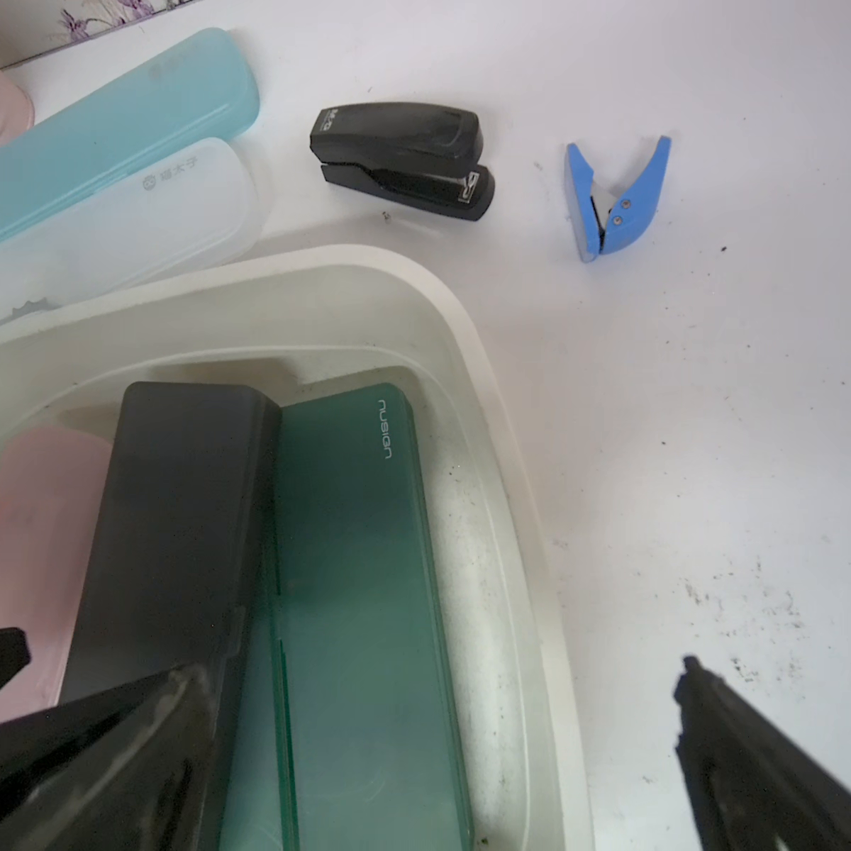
If you push the blue clip at x=613, y=207 sideways from its left side, as seen from the camera, does it move toward the gripper or away from the gripper? -> away from the gripper
Pushing it away from the image centre, which direction does the black pencil case at x=185, y=515 go: left or right? -> left
If the blue clip at x=613, y=207 slid into the black stapler at x=403, y=158, which way would the black stapler at x=403, y=158 get knocked from the camera's view, right or left? -> left
